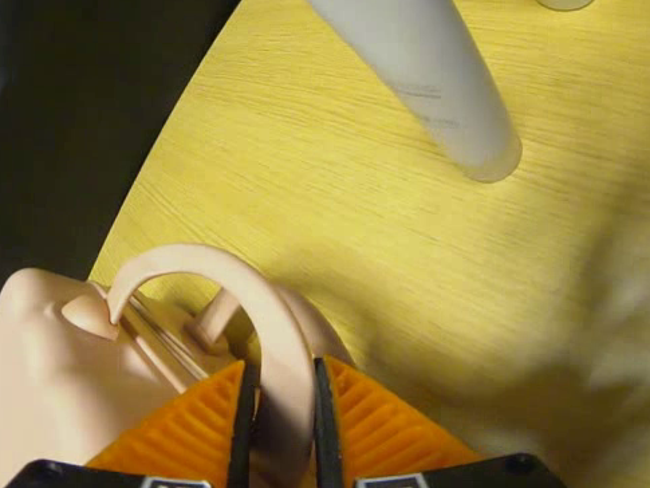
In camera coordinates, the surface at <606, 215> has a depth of 17.7 centimetres.
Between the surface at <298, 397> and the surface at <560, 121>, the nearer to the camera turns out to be the surface at <298, 397>.
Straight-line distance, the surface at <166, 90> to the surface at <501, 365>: 37.7 centimetres.
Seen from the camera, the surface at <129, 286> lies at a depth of 16.0 centimetres.
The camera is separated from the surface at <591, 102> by 18.8 centimetres.
